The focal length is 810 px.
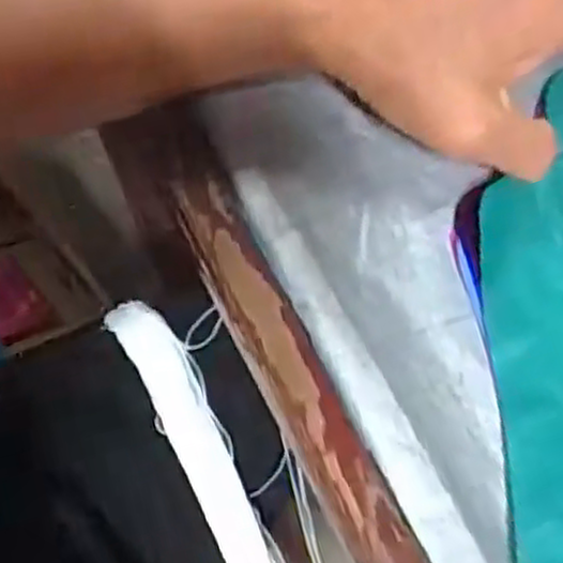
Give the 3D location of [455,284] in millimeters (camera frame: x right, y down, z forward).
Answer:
(69, 1, 325)

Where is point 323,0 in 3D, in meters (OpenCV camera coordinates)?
(0.014, -0.096, 0.281)

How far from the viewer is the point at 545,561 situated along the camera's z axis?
28.9 cm

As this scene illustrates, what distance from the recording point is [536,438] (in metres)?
0.308

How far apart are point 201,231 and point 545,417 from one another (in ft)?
0.491

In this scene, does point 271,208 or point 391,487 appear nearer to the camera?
point 391,487

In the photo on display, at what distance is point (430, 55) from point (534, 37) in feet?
0.128

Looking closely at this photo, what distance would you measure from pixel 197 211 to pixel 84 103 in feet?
0.188

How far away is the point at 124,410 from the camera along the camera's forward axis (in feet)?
1.496

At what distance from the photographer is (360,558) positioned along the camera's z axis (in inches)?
10.82

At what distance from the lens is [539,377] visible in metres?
0.316

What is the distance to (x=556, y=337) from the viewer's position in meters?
0.321

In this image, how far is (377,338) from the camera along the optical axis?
0.308m

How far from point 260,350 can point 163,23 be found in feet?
0.397

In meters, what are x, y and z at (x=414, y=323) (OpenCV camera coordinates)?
(0.052, 0.017, 0.317)

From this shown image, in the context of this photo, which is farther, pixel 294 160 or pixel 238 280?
pixel 294 160

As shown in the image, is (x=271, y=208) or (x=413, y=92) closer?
(x=413, y=92)

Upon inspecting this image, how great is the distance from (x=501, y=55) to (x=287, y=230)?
100mm

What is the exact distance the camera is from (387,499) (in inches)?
11.22

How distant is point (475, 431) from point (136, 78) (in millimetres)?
182

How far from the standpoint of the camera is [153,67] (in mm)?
293
